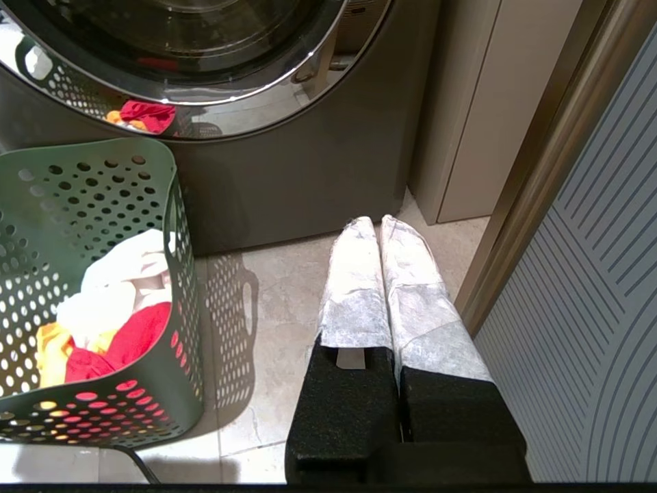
the surface at 96,131 distance from viewpoint	61 cm
the surface at 212,170 camera range	71 cm
the surface at 246,261 z-depth	87 cm
the surface at 506,137 distance from lens	76 cm
